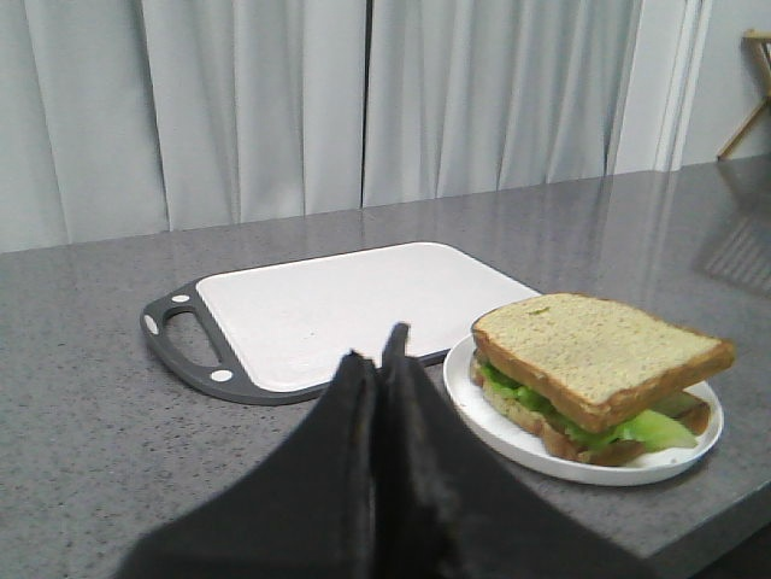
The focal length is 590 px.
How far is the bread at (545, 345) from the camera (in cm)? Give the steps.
True size ≈ 13.8 cm
Edge pixels: (476, 321), (674, 391)
Size in the image = √((674 − 476)² + (391 − 321)²) = 210 px
Depth = focal length × true size / size in the image = 590 × 13.8 / 210 = 38.8 cm
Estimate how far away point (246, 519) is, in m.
0.062
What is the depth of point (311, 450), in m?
0.081
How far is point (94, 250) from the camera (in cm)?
69.4
